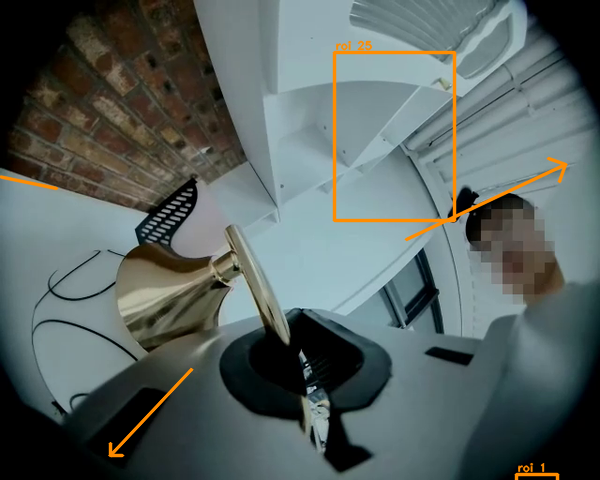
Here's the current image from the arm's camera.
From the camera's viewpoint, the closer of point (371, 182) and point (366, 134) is point (366, 134).
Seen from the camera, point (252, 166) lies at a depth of 468mm.
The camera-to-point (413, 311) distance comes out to 1424mm.
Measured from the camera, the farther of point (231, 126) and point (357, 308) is point (357, 308).
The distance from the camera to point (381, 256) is 1023mm.
